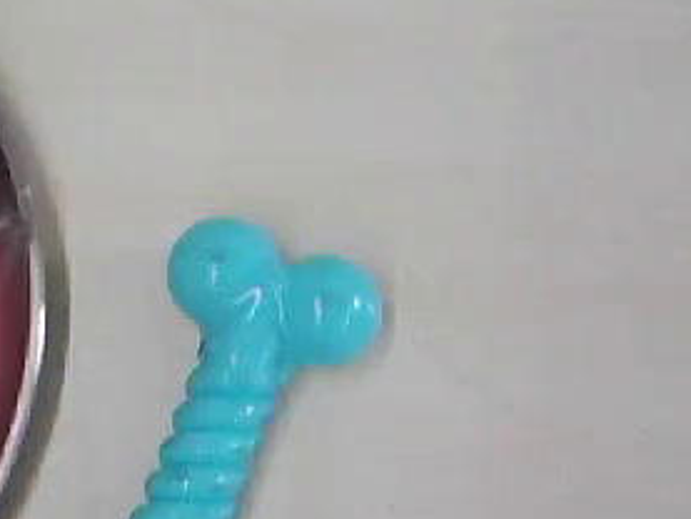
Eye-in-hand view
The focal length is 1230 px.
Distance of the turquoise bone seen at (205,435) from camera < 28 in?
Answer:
Yes
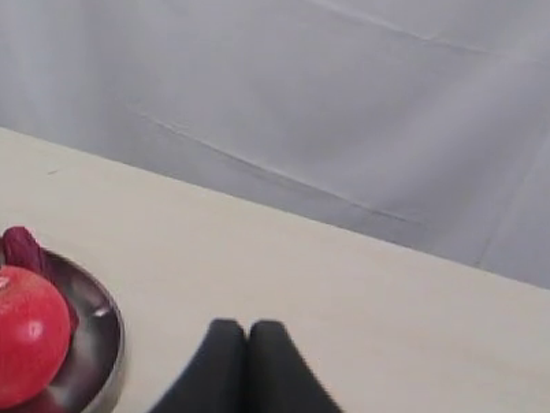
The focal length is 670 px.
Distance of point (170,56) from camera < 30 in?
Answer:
No
